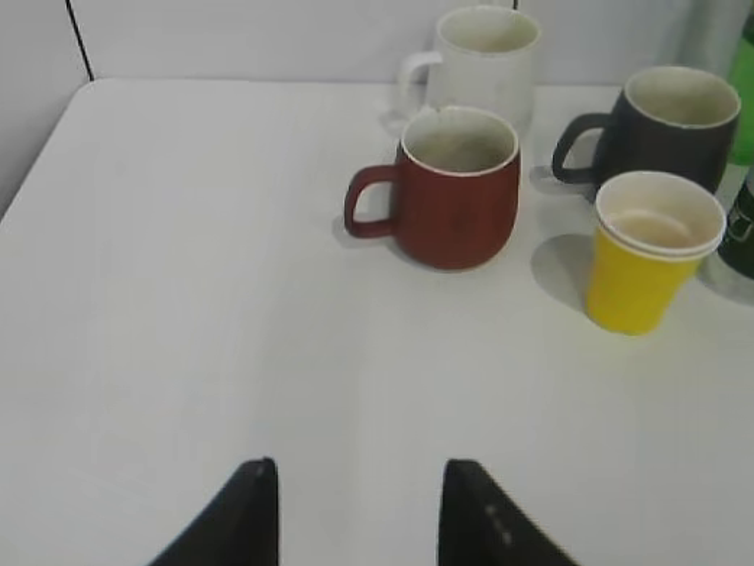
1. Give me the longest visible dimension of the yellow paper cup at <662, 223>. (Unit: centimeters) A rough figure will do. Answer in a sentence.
In the real world, the longest dimension of the yellow paper cup at <662, 223> is about 10 centimeters.
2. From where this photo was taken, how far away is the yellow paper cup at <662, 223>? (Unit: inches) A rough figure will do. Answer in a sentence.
Looking through the camera, the yellow paper cup at <662, 223> is about 18 inches away.
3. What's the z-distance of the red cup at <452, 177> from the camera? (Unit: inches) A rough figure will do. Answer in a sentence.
Seen from the camera, the red cup at <452, 177> lies at a depth of 17 inches.
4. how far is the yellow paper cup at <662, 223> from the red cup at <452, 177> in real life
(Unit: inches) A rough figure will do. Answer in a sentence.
Measured in 3D, the distance from the red cup at <452, 177> to the yellow paper cup at <662, 223> is 5 inches.
